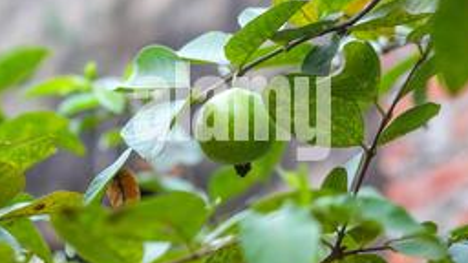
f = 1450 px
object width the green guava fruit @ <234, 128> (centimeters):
5.0
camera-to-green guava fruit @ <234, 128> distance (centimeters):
95.1
